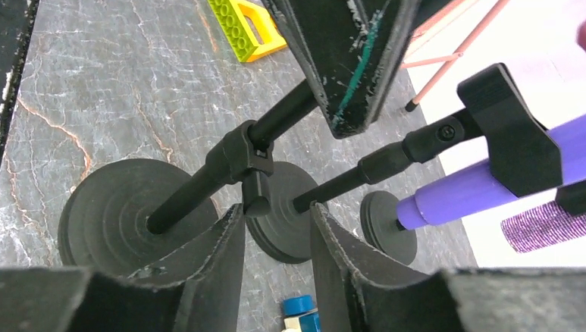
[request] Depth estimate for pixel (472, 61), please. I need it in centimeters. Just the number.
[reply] 73.4
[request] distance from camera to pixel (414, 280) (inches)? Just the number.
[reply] 2.6
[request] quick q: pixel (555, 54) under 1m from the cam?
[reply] Yep.
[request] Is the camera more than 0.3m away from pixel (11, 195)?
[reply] Nope.
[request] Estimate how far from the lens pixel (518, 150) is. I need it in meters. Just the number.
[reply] 0.198
